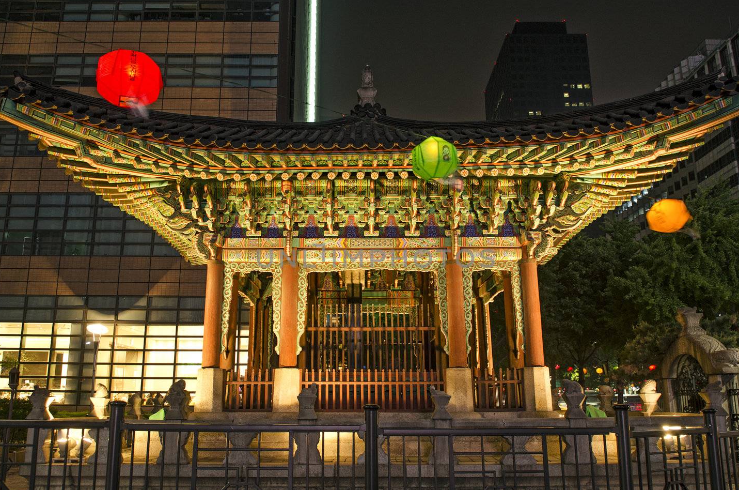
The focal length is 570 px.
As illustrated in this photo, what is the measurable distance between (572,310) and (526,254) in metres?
16.2

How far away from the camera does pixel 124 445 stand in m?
11.9

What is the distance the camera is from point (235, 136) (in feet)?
33.9

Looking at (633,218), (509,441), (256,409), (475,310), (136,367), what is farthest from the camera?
(633,218)

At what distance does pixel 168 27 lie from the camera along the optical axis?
29.4 meters

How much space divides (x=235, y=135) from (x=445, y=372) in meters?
5.91

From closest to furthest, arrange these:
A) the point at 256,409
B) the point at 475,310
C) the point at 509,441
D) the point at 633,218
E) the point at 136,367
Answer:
the point at 509,441 → the point at 256,409 → the point at 475,310 → the point at 136,367 → the point at 633,218

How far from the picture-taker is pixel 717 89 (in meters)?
9.23

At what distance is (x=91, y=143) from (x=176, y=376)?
1779 cm

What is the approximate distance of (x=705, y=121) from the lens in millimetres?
9513

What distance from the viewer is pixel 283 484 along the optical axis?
861 centimetres

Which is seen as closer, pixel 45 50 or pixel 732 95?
pixel 732 95

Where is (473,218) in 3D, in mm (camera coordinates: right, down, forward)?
(2115, -537, 11520)

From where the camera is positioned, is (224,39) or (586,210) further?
(224,39)

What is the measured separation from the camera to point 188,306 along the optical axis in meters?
25.8

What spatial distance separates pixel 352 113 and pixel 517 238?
468 cm

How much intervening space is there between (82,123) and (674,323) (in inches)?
813

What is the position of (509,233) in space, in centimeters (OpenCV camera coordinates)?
(281, -22, 1140)

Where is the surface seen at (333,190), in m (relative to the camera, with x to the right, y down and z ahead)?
(-0.70, -1.06, 11.26)

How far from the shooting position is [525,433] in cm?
542

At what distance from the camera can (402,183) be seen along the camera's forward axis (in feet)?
36.6

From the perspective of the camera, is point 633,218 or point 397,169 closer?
point 397,169

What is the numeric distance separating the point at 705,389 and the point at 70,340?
24568mm
